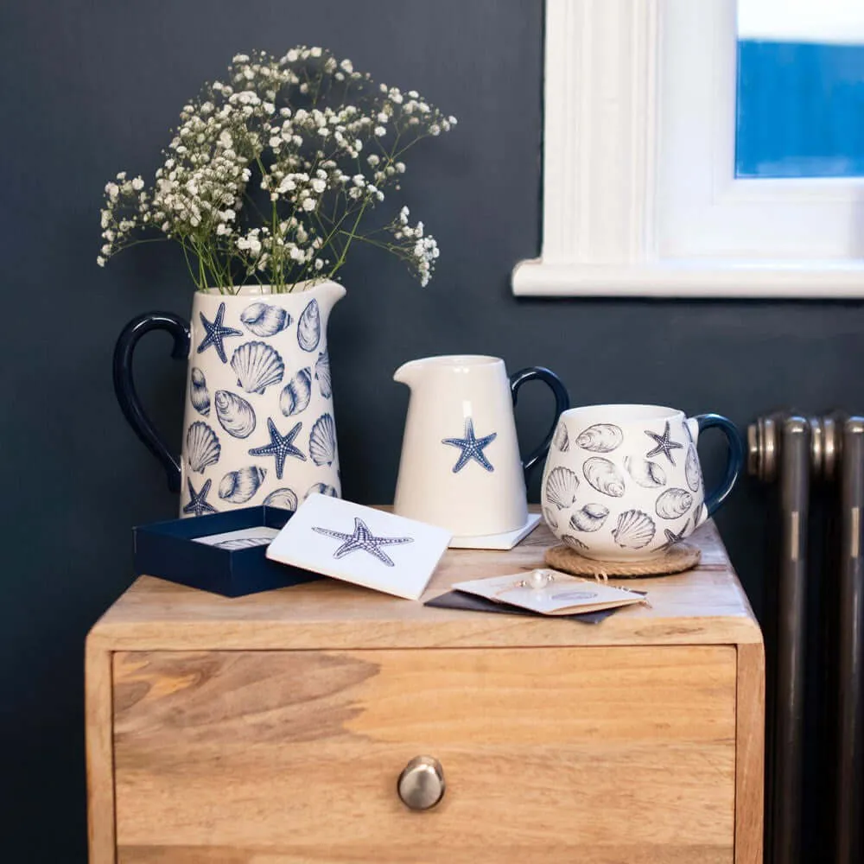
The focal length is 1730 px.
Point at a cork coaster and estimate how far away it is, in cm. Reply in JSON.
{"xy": [624, 568], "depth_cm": 109.8}
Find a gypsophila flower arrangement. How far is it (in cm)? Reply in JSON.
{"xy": [294, 171], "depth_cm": 130.8}
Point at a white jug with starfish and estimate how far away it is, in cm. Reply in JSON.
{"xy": [245, 397], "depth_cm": 116.0}
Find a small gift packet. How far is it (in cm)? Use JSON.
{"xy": [551, 592], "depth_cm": 105.3}
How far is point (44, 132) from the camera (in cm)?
134.2
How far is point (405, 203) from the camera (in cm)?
133.8
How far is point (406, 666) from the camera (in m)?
1.025
